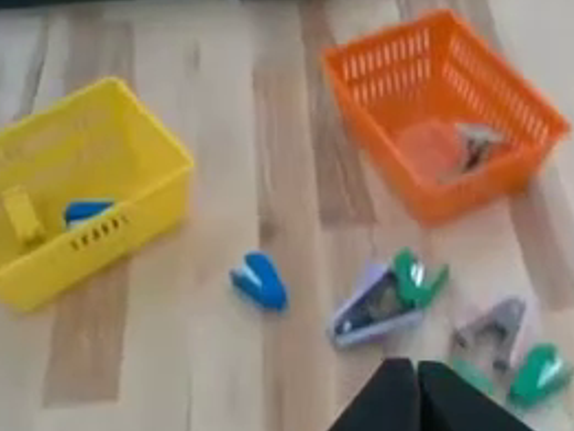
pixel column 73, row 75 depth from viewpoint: 623 millimeters.
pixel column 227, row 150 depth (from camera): 551 millimeters.
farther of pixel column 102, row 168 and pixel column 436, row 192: Pixel column 102, row 168.
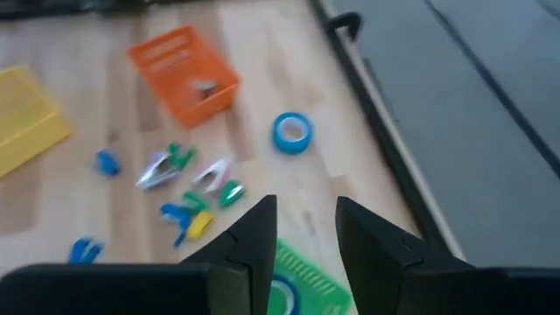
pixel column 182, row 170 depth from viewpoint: 409 millimeters.
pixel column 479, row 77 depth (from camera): 1755 millimeters.
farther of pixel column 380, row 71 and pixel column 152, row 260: Pixel column 380, row 71.
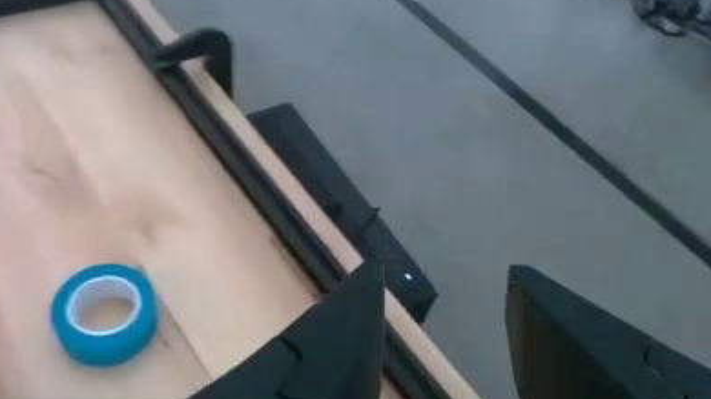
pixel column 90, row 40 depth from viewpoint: 575 millimeters.
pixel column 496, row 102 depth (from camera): 2024 millimeters.
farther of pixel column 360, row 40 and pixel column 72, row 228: Pixel column 360, row 40.
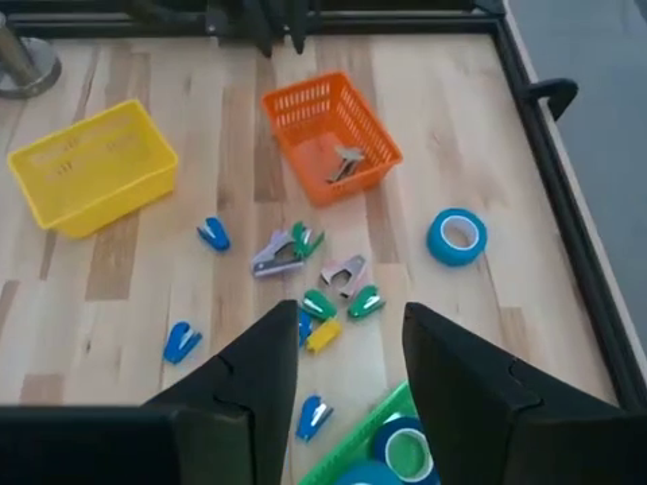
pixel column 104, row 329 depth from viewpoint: 437 millimeters.
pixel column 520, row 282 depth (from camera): 490 millimeters.
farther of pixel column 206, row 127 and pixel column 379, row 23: Pixel column 379, row 23.
